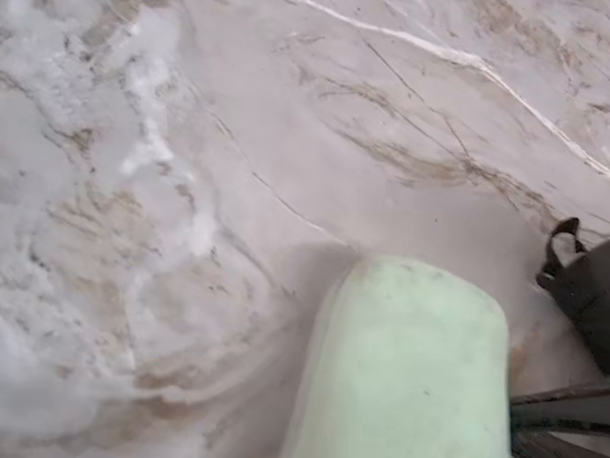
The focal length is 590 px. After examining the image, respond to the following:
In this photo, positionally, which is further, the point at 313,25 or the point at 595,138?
the point at 595,138

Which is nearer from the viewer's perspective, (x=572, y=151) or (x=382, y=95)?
(x=382, y=95)

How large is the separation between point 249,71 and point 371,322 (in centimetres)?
17.1

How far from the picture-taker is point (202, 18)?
0.356m

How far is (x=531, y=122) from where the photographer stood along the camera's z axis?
41.0 cm

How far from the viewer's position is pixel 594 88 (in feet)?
1.524

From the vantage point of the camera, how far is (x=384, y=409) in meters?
0.199

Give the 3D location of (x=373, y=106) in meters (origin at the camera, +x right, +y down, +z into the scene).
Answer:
(0.043, -0.063, 0.364)

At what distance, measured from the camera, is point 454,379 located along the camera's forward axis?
0.708 ft

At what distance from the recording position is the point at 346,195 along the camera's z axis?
314 millimetres

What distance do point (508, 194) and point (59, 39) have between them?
0.795 ft

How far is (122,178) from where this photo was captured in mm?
279

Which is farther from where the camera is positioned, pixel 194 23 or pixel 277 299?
pixel 194 23

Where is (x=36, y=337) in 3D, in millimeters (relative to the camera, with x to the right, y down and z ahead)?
(-93, 39, 226)

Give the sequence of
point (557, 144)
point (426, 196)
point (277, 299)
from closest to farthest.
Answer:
point (277, 299) → point (426, 196) → point (557, 144)

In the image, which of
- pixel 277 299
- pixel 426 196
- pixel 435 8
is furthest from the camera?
pixel 435 8

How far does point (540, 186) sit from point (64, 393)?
0.960 ft

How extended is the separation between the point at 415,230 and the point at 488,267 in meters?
0.045

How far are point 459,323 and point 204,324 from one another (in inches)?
4.07

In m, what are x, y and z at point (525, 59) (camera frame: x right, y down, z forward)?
(0.166, -0.115, 0.452)

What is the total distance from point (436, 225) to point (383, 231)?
3.5 centimetres

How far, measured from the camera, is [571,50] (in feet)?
1.595

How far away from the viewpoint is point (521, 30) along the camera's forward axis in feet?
1.554
